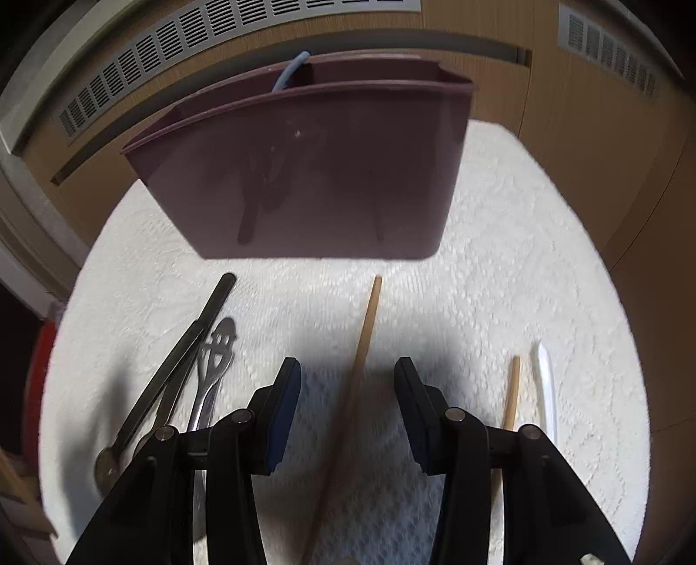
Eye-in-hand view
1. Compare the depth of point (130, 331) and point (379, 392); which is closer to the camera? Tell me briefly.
Between point (130, 331) and point (379, 392), the lens is nearest to point (379, 392).
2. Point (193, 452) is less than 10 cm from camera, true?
Yes.
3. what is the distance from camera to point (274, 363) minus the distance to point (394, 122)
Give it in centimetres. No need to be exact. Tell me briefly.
The distance from the camera to point (274, 363) exceeds that to point (394, 122) by 5 cm.
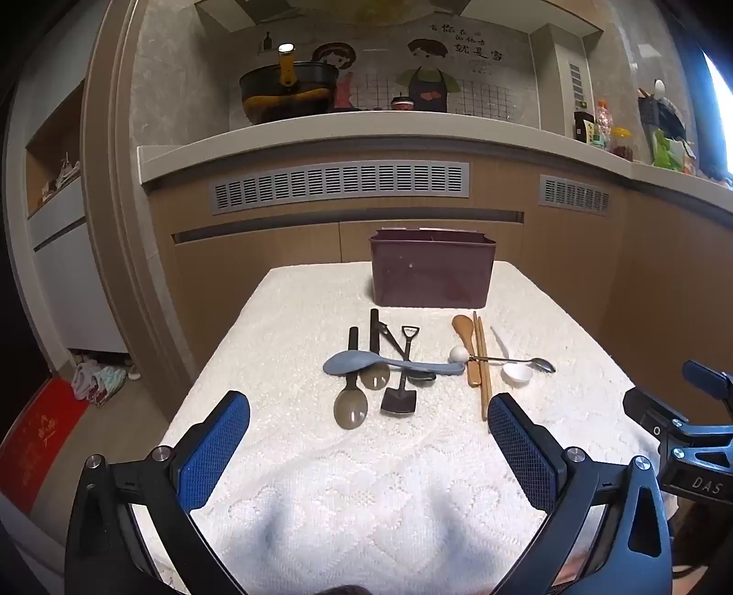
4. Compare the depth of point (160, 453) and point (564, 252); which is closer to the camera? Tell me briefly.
Between point (160, 453) and point (564, 252), the lens is nearest to point (160, 453).
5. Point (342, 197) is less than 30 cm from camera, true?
No.
